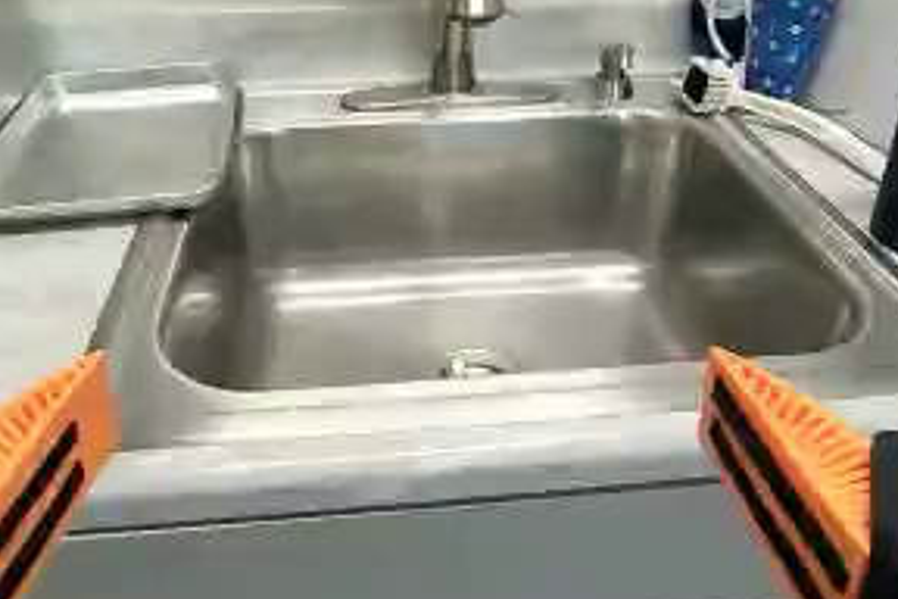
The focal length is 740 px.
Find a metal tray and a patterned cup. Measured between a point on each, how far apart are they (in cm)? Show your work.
Metal tray: pixel (101, 141), depth ≈ 78.5 cm
Patterned cup: pixel (790, 38), depth ≈ 80.0 cm
Difference in the image plane ≈ 74.6 cm
Depth difference = 80.0 − 78.5 = 1.5 cm
Distance = √(difference in the image plane² + depth difference²) = √(74.6² + 1.5²) = 74.6 cm
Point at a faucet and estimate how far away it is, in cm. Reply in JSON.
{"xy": [463, 4], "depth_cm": 61.9}
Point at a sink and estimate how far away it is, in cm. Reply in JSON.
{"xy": [516, 248], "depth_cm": 90.7}
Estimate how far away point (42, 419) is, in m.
0.149
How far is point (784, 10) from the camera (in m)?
0.789
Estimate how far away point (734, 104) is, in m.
0.818
